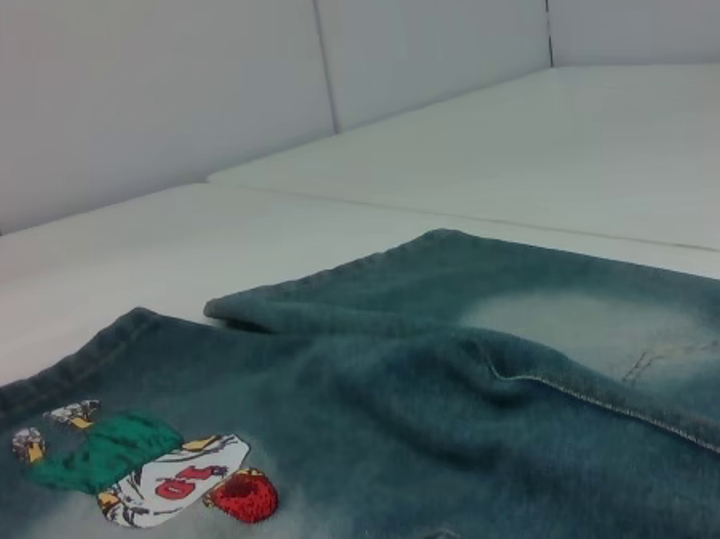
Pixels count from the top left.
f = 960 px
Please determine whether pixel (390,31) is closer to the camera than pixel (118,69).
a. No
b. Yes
a
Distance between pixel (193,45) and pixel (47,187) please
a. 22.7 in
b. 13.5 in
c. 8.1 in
c
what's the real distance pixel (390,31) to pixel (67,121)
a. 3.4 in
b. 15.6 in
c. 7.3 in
b
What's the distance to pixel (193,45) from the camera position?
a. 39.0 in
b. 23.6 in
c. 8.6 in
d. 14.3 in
a
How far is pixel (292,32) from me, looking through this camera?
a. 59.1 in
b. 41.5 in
b
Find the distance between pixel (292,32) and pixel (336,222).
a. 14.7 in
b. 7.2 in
a
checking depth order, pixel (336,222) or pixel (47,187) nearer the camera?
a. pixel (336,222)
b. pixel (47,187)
a
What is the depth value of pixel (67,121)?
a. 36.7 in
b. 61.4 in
a
